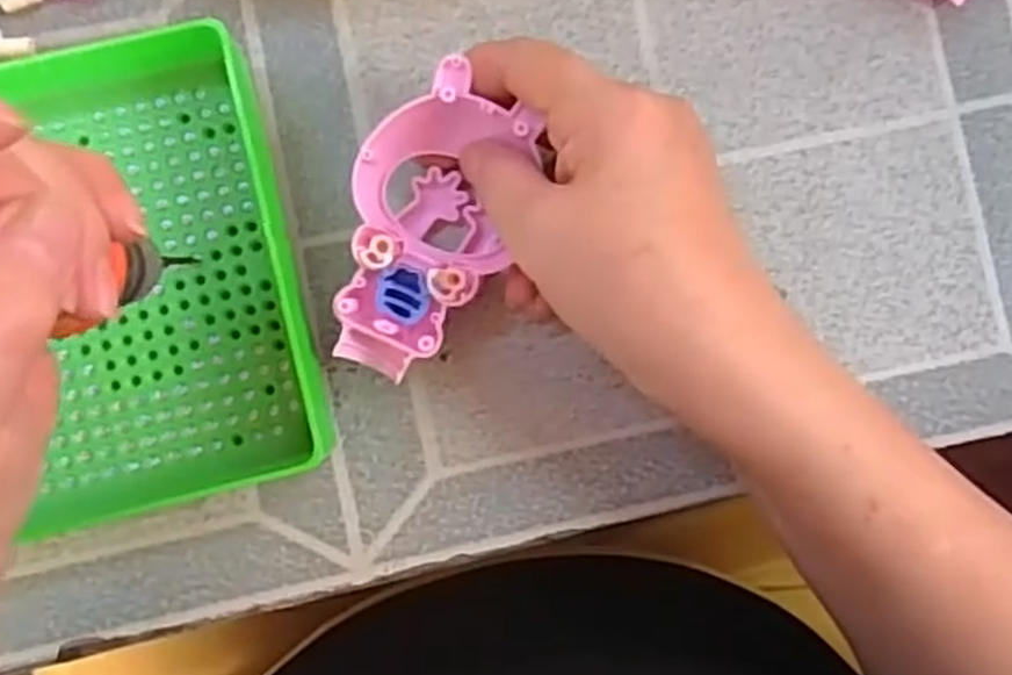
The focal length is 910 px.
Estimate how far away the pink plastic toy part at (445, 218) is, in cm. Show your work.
Opposite edges: (466, 57), (373, 368)
Actual size ≈ 11.0 cm
Size in the image = √((466 - 373)² + (368 - 57)²) = 325 px
Distance from the camera = focal length × actual size / size in the image = 910 × 11.0 / 325 = 30.8 cm
